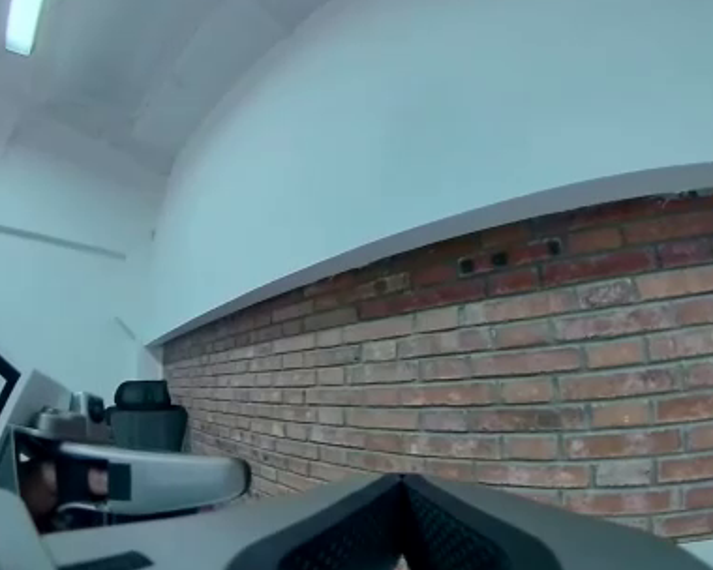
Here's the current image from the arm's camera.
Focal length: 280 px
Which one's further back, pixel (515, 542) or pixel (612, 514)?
pixel (612, 514)
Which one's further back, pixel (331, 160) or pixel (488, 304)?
pixel (331, 160)
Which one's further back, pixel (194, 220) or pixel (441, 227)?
pixel (194, 220)
